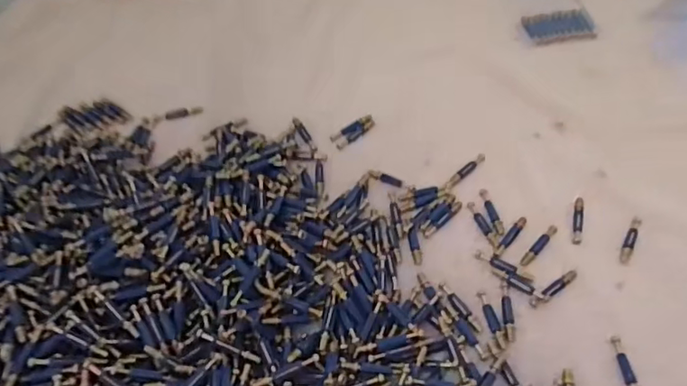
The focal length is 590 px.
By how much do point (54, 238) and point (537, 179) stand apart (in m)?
0.339

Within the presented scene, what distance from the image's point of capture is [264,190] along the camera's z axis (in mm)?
422

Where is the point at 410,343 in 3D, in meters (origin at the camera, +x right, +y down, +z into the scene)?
(0.040, 0.089, 0.352)

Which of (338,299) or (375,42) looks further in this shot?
(375,42)

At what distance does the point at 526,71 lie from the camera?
52.1cm

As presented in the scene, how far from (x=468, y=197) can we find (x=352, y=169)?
89mm

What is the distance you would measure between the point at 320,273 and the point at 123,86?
26.6 cm

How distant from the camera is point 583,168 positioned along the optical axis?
44.8 cm

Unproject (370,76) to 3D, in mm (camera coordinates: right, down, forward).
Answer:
(23, -103, 522)

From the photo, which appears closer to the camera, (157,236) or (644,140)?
(157,236)

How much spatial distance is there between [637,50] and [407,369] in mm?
372

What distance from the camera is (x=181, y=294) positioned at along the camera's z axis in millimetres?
363

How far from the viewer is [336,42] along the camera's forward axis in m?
0.552

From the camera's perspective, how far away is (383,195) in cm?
43.2

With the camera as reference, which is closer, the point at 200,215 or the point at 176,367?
the point at 176,367

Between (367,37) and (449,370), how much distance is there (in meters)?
0.328

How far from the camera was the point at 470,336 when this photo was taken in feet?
1.185

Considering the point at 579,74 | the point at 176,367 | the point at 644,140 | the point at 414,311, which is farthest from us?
the point at 579,74

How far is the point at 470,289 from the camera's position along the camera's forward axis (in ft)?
1.255

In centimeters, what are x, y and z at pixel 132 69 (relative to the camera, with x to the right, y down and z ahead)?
(-18.9, -11.1, 53.4)

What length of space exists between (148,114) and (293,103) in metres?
0.121

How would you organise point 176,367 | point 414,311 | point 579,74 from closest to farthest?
1. point 176,367
2. point 414,311
3. point 579,74

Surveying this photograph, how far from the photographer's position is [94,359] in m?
0.329
